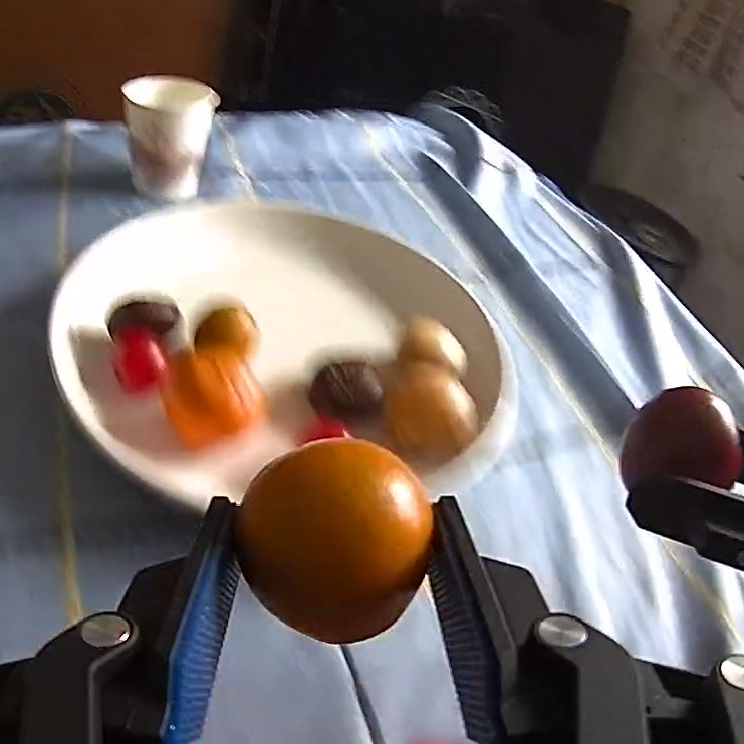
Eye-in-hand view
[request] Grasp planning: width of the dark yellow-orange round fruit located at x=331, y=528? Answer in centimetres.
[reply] 3.7 cm.
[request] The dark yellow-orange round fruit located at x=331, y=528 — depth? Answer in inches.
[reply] 4.1 in.
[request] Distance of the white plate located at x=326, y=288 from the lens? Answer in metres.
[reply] 0.416 m.
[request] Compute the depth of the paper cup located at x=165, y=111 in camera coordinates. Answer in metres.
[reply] 0.420 m.
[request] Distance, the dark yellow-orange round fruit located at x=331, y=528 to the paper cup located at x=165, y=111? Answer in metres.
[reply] 0.401 m.
